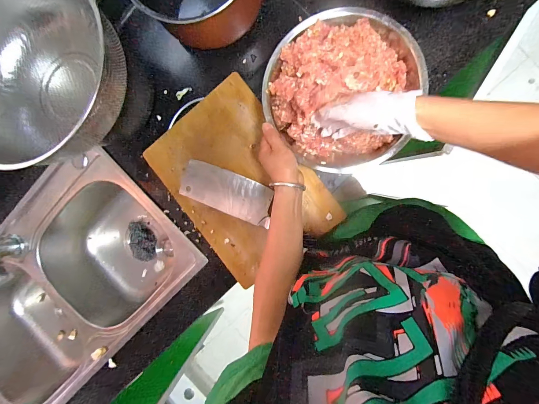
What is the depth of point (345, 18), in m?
0.427
